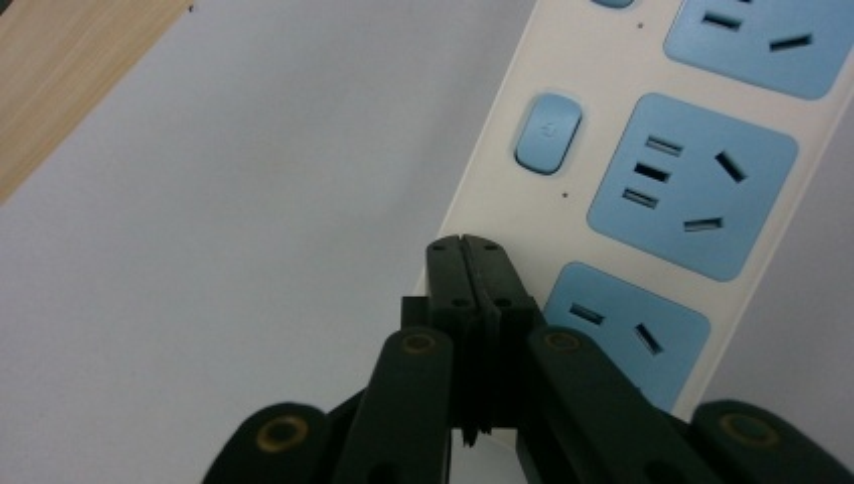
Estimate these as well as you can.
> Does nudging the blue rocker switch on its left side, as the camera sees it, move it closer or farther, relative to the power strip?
closer
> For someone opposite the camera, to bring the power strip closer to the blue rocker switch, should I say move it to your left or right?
right
